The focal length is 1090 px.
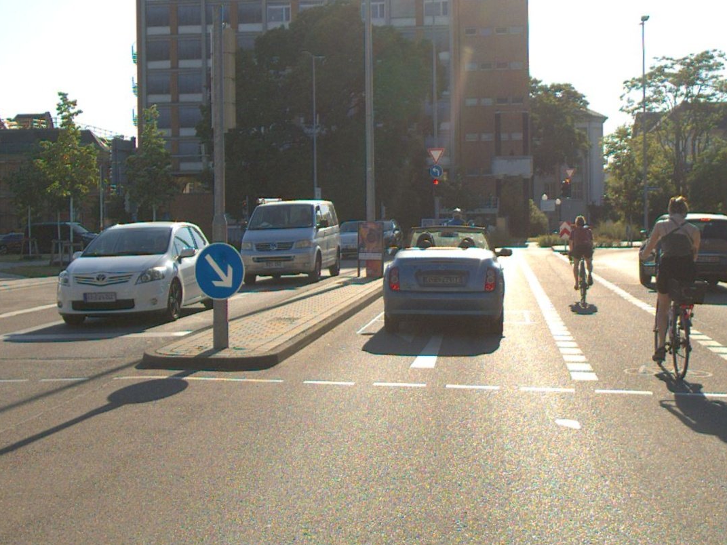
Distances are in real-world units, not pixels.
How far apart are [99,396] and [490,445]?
12.3 feet

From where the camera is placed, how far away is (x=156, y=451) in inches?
291

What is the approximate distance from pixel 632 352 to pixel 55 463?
7.80 meters

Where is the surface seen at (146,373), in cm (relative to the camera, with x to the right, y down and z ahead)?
(-216, 96, 1095)

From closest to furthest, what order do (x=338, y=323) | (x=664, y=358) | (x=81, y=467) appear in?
1. (x=81, y=467)
2. (x=664, y=358)
3. (x=338, y=323)

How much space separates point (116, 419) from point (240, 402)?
1.16 meters

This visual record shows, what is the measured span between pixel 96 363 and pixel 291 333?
2.58 meters

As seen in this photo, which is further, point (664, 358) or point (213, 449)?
point (664, 358)

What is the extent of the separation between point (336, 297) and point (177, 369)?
8090 mm

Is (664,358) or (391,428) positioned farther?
(664,358)

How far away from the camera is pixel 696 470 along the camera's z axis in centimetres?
683

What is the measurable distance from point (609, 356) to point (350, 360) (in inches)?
119

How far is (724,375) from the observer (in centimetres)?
1100

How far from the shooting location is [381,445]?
24.9 ft

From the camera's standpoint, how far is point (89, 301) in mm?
16526

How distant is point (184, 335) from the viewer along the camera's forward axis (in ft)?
47.7

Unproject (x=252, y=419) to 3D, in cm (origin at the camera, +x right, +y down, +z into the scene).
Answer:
(-87, 109, 859)

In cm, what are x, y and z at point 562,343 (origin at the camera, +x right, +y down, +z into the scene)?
(248, 84, 1374)

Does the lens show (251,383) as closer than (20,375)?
Yes

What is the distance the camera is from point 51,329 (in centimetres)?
1636

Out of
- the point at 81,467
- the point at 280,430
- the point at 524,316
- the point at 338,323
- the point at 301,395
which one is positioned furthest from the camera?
the point at 524,316

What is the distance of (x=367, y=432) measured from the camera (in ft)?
26.2

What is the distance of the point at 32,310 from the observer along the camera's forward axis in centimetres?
2032
